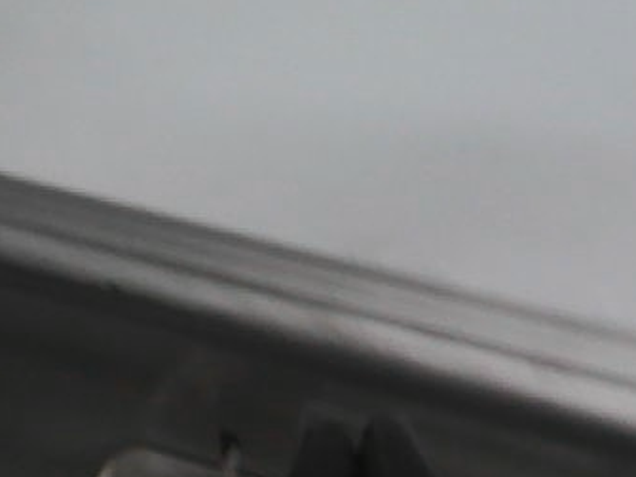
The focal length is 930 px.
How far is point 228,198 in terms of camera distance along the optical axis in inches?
8.21

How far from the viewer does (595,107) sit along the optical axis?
0.189m

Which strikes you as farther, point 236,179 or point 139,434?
point 139,434

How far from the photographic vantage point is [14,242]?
228mm

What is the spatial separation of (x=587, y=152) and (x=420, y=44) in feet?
0.139

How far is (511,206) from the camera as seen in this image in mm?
194

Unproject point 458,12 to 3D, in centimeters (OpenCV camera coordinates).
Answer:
(3.0, -4.8, 19.7)

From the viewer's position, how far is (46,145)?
219mm

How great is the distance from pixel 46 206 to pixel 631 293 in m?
0.132

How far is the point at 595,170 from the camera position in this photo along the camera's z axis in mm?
189

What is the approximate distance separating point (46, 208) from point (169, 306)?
37 mm

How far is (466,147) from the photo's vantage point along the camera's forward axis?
7.72 inches

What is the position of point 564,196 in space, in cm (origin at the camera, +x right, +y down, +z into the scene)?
(5.1, -0.9, 19.1)

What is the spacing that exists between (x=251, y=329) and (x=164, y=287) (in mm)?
24

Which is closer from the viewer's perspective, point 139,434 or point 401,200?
point 401,200

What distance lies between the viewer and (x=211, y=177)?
21.0 centimetres

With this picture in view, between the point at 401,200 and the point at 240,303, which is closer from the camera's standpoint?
the point at 401,200

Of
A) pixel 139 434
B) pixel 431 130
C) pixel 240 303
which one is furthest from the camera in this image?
pixel 139 434

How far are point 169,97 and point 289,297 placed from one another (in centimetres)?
5.3

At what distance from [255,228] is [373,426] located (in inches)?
3.97

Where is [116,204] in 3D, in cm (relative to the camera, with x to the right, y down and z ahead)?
(-4.6, -0.8, 21.4)

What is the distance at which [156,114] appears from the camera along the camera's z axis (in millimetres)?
214

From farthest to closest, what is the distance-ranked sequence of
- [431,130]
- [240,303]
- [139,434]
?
[139,434] > [240,303] > [431,130]
